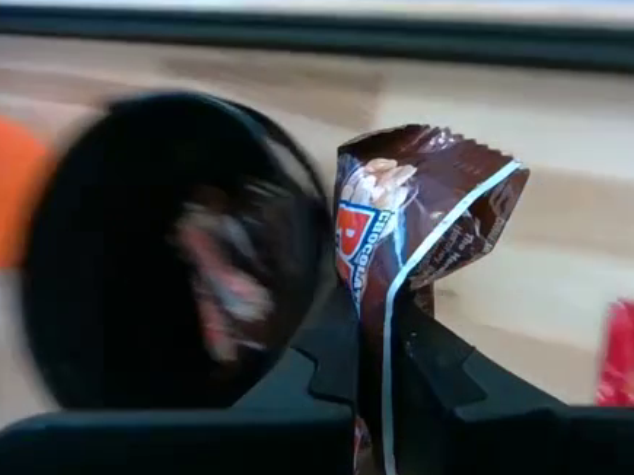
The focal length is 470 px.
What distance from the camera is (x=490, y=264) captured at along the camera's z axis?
24.9 cm

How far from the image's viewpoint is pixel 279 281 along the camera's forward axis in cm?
24.3

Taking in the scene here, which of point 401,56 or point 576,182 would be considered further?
point 401,56

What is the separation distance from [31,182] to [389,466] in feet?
1.123

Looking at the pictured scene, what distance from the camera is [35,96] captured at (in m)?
0.400

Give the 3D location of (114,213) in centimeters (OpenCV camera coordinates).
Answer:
(-10.5, -1.3, 25.1)

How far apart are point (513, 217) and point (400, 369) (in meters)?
0.194

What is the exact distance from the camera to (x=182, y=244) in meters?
0.268

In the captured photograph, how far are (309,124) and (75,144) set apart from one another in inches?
5.38

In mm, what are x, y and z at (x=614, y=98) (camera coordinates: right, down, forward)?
(153, -71, 235)

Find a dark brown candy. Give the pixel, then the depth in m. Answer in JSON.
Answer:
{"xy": [424, 214], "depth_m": 0.090}

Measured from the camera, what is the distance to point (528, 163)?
248 mm

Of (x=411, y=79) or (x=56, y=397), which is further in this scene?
(x=411, y=79)

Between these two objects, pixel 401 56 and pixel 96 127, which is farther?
pixel 401 56

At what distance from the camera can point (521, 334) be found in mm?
240

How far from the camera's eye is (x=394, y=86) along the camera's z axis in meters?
0.281

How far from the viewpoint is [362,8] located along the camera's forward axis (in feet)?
0.930
